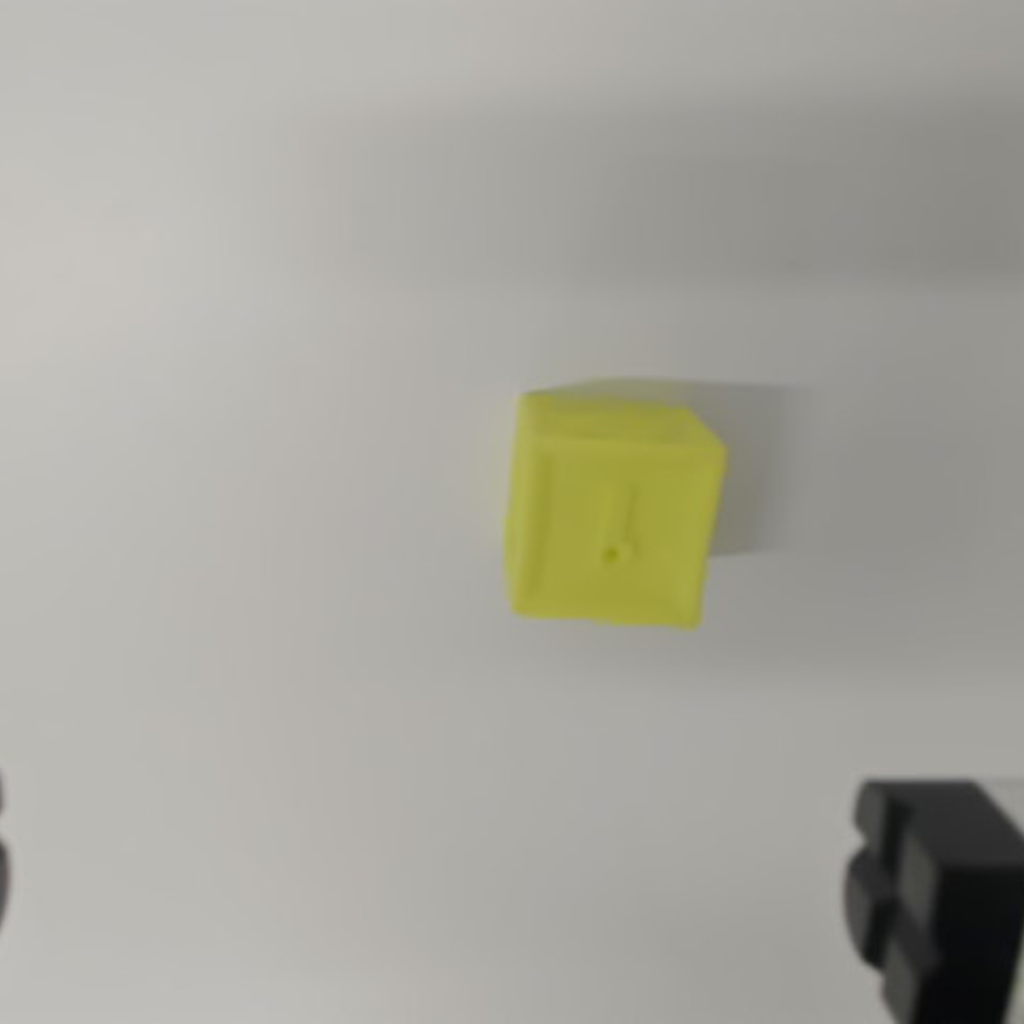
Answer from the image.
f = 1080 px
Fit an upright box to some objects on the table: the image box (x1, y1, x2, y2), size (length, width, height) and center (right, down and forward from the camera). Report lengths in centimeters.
1. yellow cube: [506, 393, 727, 629]; [5.7, 5.6, 5.1]; [2.7, -0.4, 33.0] cm

